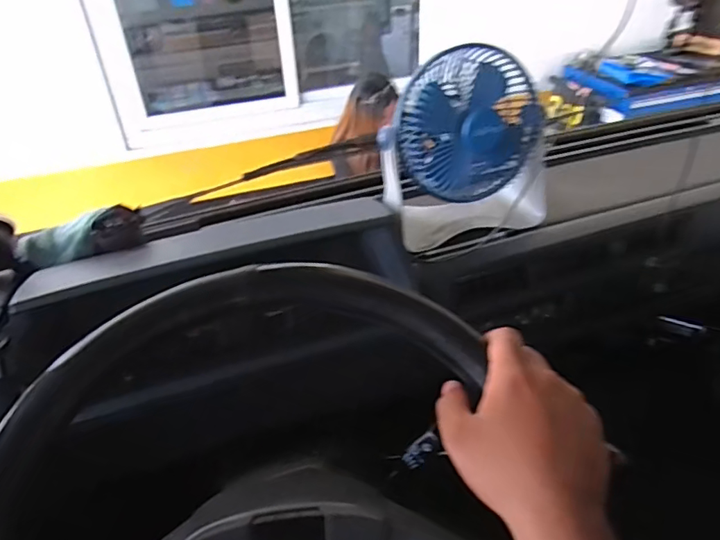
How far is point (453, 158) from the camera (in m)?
0.565
